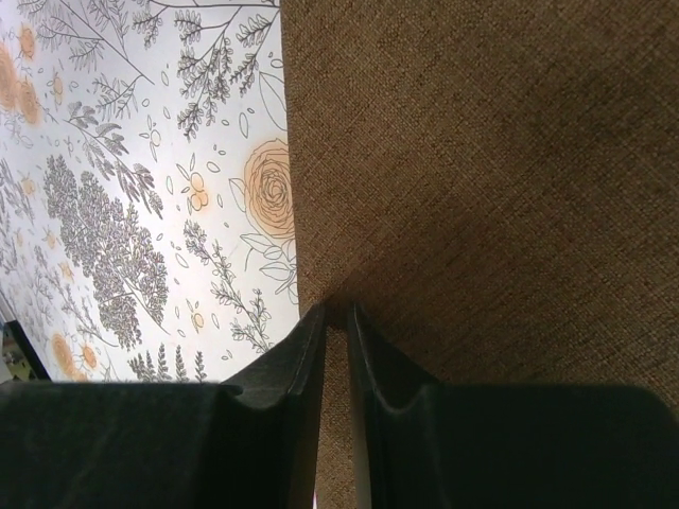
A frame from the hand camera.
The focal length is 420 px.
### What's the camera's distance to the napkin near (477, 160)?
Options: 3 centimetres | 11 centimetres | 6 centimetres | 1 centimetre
11 centimetres

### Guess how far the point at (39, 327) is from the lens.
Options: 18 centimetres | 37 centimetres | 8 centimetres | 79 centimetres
37 centimetres

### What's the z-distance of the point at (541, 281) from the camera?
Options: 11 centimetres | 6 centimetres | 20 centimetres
11 centimetres

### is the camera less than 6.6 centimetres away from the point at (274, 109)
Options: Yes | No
No

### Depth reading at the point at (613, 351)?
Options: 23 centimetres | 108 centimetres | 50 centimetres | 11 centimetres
11 centimetres

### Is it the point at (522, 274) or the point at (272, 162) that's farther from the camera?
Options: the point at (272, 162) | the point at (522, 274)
the point at (272, 162)

